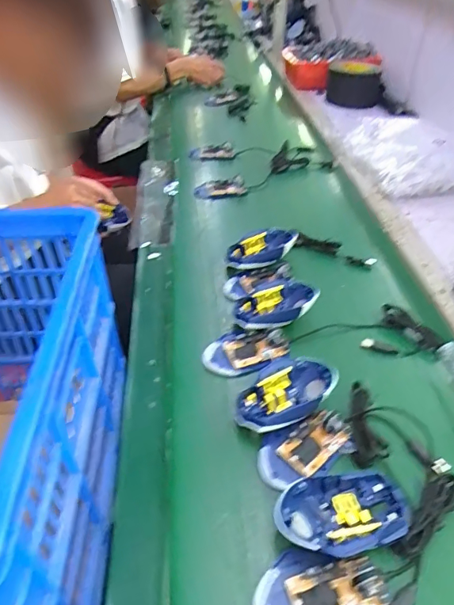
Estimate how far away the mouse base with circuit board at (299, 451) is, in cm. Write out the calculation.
Edge pixels: (258, 471), (348, 427)
Actual size ≈ 10.8 cm
Apparent size = sqrt((348 - 258)^2 + (471 - 427)^2) = 100 px
Focal length ≈ 450 px
Depth = focal length * actual size / apparent size = 450 * 10.8 / 100 = 48.6 cm
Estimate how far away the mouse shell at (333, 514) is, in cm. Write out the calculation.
Edge pixels: (274, 523), (409, 509)
Actual size ≈ 12.6 cm
Apparent size = sqrt((409 - 274)^2 + (523 - 509)^2) = 136 px
Depth = focal length * actual size / apparent size = 450 * 12.6 / 136 = 41.7 cm
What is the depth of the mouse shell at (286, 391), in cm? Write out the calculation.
Edge pixels: (234, 418), (337, 372)
Actual size ≈ 13.0 cm
Apparent size = sqrt((337 - 234)^2 + (418 - 372)^2) = 113 px
Depth = focal length * actual size / apparent size = 450 * 13.0 / 113 = 51.8 cm
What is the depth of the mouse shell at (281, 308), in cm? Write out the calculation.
Edge pixels: (235, 323), (318, 291)
Actual size ≈ 12.6 cm
Apparent size = sqrt((318 - 235)^2 + (323 - 291)^2) = 89 px
Depth = focal length * actual size / apparent size = 450 * 12.6 / 89 = 63.7 cm
